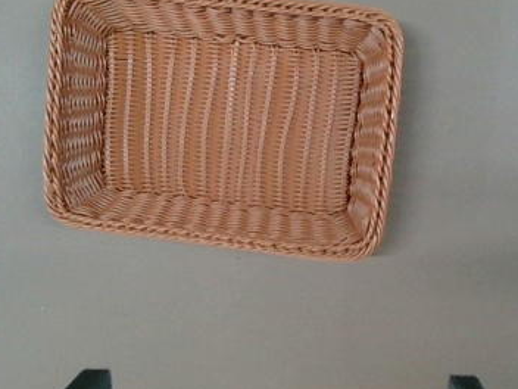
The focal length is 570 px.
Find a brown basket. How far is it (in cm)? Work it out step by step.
Pixel: (221, 118)
Endpoints: (47, 102), (393, 137)
Apparent span = sqrt((393 - 47)**2 + (137 - 102)**2) = 348 px
Real span ~ 34.3 cm
Distance = focal length * real span / apparent span = 570 * 34.3 / 348 = 56.2 cm
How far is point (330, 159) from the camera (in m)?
0.61
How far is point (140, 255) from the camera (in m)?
0.64
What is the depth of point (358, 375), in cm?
64.1
